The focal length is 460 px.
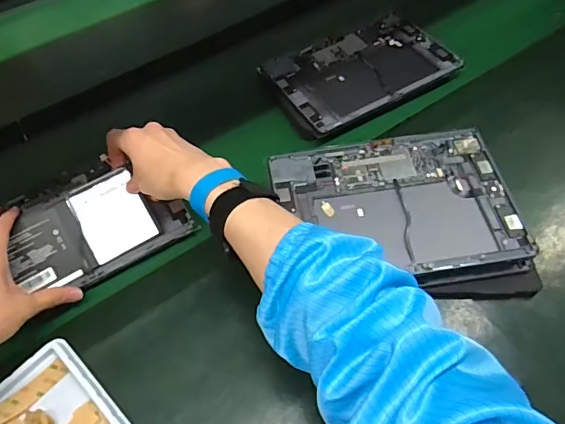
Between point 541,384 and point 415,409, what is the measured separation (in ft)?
0.95

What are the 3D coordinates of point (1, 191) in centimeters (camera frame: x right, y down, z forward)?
(-40.5, -2.9, 64.4)

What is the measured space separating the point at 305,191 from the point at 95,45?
0.83 m

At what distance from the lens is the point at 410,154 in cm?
54.6

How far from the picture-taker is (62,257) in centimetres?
50.6

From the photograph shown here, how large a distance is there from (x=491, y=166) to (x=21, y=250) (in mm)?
539

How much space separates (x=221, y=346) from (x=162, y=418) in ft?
0.28

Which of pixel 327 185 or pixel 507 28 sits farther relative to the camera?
pixel 507 28

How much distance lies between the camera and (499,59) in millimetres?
686

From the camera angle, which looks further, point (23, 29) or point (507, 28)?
point (23, 29)

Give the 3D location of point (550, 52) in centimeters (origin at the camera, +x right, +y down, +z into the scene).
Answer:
(40.7, -24.4, 69.7)

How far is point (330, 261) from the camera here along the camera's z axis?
333mm

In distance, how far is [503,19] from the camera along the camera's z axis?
0.74 metres

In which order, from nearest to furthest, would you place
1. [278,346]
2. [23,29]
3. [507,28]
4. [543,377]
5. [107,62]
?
1. [278,346]
2. [543,377]
3. [507,28]
4. [23,29]
5. [107,62]

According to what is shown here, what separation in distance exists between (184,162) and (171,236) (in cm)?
13.1

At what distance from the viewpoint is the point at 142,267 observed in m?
0.52

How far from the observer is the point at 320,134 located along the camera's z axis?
59.6 cm

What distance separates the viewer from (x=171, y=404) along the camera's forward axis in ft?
1.51

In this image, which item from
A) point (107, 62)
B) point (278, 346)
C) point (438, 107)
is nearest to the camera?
point (278, 346)

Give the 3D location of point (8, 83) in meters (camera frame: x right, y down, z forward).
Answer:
(-0.607, -0.284, 0.971)

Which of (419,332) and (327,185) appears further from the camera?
(327,185)

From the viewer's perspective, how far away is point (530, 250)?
0.49 m

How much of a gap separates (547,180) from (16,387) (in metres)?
0.64
